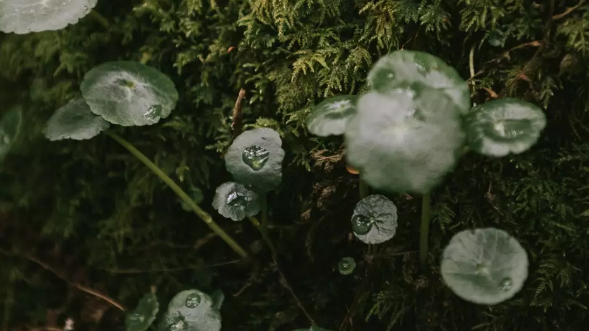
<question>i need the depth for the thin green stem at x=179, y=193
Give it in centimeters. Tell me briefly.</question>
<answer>The thin green stem at x=179, y=193 sits about 18.1 centimeters away.</answer>
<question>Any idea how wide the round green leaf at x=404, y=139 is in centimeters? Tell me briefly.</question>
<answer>Around 1.9 centimeters, I'd say.</answer>
